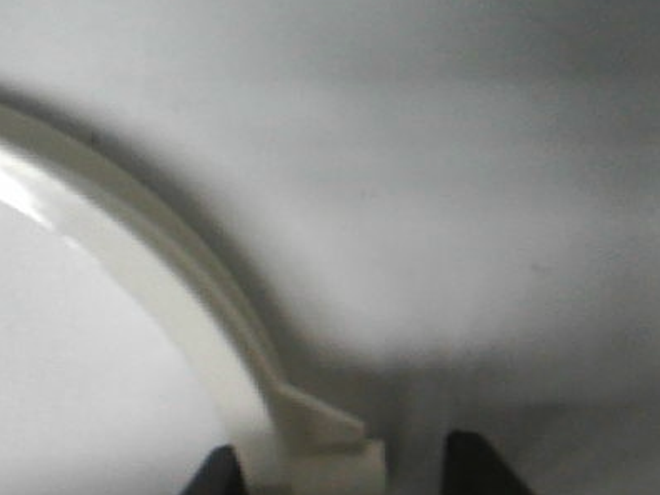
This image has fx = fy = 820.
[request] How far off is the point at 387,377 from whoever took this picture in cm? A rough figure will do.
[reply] 13 cm
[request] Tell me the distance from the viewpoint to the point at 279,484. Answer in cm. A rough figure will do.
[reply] 11 cm
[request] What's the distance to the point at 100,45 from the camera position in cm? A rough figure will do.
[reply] 11 cm
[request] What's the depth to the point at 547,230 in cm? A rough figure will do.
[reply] 12 cm
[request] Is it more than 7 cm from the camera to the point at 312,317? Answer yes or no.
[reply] yes
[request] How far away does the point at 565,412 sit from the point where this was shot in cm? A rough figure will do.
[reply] 13 cm
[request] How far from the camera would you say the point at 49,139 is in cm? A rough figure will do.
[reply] 11 cm
